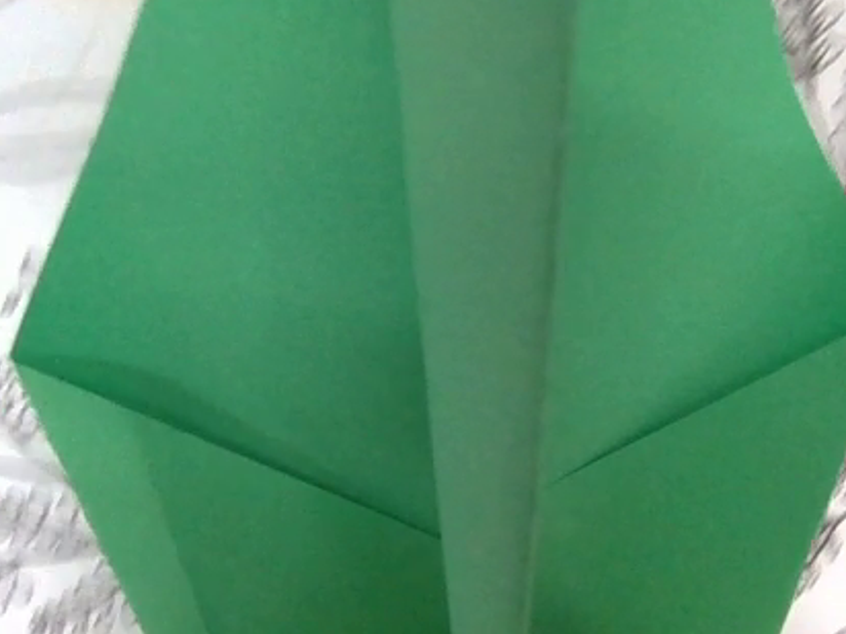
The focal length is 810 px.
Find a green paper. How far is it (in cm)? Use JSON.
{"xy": [313, 284], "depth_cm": 8.3}
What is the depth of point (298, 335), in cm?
8.3
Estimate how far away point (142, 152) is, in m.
0.08
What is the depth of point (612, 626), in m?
0.09
